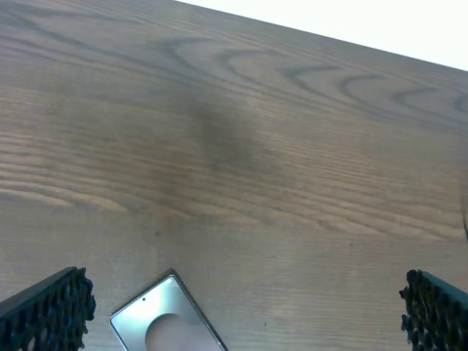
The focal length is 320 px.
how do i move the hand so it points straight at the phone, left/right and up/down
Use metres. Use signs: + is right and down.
(-0.096, +0.210)
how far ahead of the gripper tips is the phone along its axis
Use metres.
0.156
